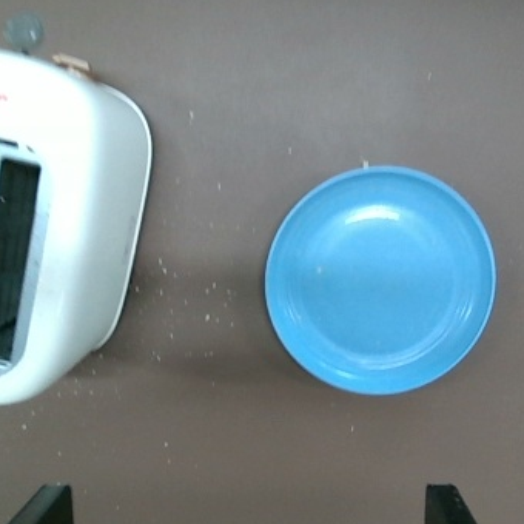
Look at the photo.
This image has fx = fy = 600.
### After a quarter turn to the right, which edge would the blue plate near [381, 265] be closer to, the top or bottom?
Bottom.

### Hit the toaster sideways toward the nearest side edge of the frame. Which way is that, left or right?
Left.

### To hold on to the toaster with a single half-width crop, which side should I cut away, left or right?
Right.

